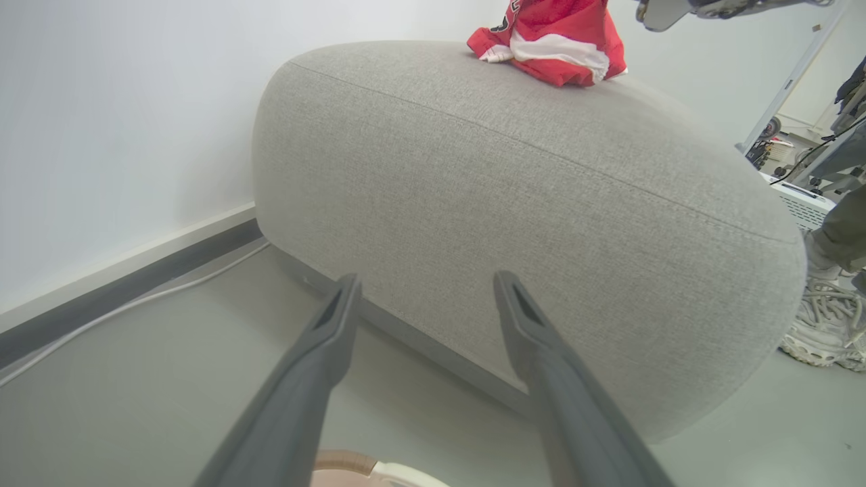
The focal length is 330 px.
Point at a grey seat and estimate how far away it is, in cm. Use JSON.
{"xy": [514, 203], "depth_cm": 25.8}
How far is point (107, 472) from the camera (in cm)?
28.5
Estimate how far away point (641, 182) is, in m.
0.24
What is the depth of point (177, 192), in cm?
45.1
